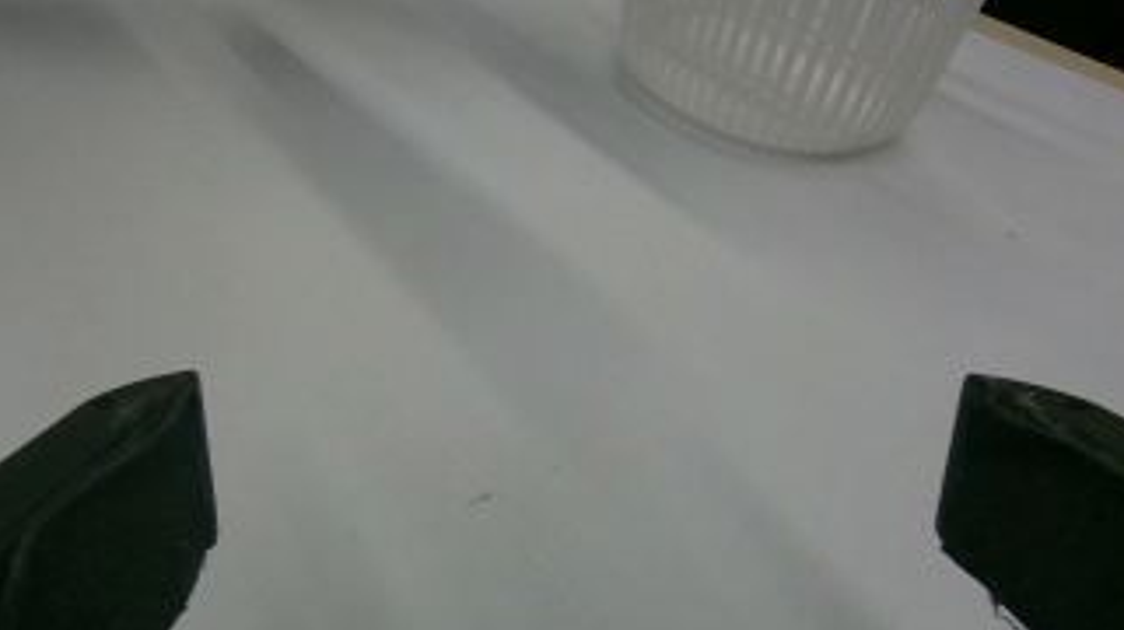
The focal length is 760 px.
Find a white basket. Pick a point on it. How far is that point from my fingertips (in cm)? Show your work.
Where the fingertips would meet: pixel (569, 411), depth ≈ 11.2 cm
White basket: pixel (793, 33), depth ≈ 25.4 cm
Forward = object depth − fingertip depth = 25.4 − 11.2 = 14.2 cm
Right of the fingertips ≈ 8.7 cm
Down from the fingertips ≈ -11.7 cm
Distance = √(forward² + right² + down²) = √(14.2² + 8.7² + (-11.7)²) = 20.4 cm
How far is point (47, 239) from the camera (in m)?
0.21
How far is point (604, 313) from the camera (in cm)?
21.4
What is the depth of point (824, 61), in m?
0.26
